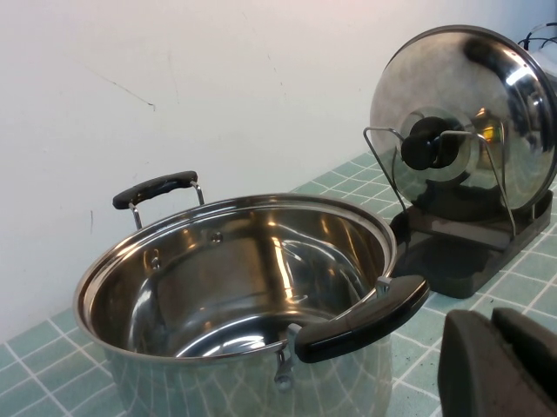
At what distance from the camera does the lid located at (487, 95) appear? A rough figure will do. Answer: about 509 mm
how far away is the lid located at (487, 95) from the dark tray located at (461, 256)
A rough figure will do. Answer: about 177 mm
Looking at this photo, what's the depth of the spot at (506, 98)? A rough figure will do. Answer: about 501 mm
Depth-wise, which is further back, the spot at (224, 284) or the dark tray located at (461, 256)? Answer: the dark tray located at (461, 256)
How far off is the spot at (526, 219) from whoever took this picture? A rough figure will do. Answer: about 622 mm
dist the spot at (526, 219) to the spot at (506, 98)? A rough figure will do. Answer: about 184 mm
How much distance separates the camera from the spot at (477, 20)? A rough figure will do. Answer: about 1092 mm
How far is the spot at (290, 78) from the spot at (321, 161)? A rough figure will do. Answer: about 158 mm
